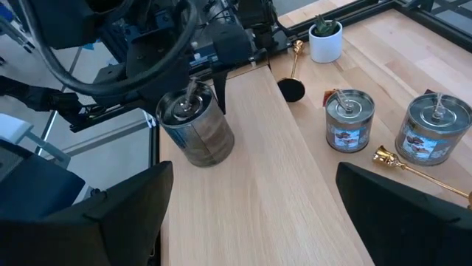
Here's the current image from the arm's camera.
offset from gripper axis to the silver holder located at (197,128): Left by 5 centimeters, then down by 4 centimeters
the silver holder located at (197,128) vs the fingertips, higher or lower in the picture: Higher
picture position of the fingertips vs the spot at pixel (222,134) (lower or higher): Lower
